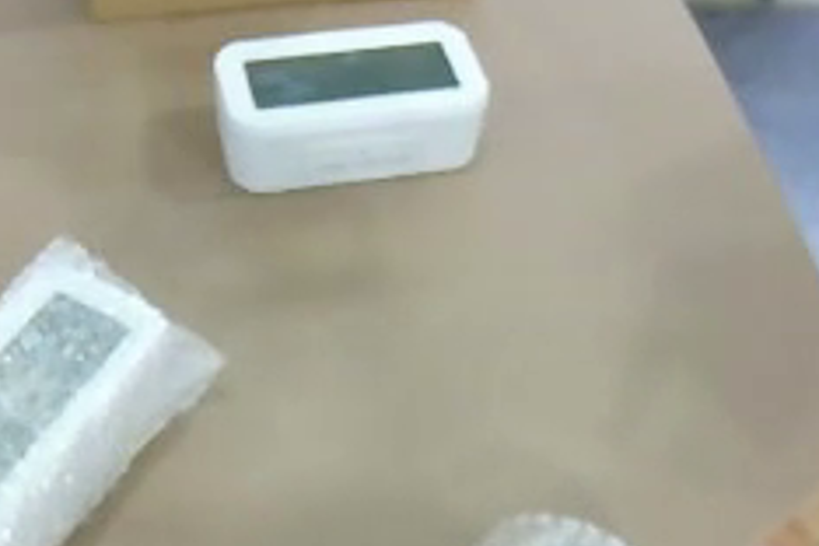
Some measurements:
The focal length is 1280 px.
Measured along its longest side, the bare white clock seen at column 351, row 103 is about 139 mm.
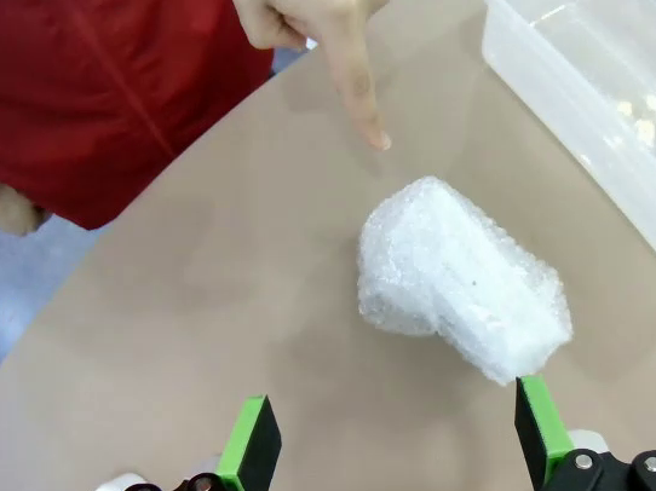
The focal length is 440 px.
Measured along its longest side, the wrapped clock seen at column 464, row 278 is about 148 mm.
